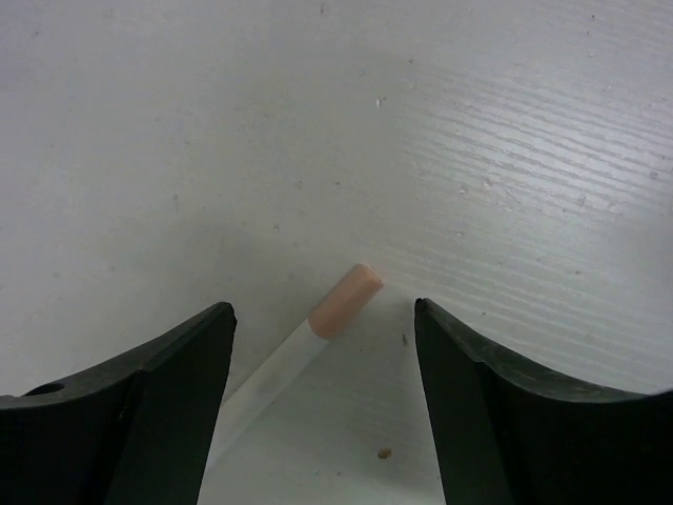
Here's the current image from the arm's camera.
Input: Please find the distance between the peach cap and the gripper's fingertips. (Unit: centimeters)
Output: 1.3 cm.
